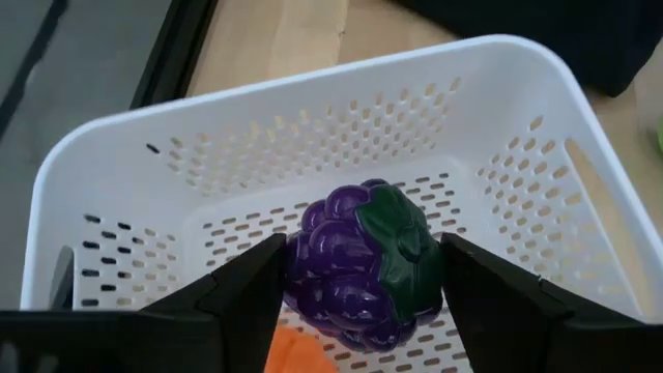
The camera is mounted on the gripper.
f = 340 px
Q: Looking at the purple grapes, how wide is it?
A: around 4.3 cm
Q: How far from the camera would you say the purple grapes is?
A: around 8.5 cm
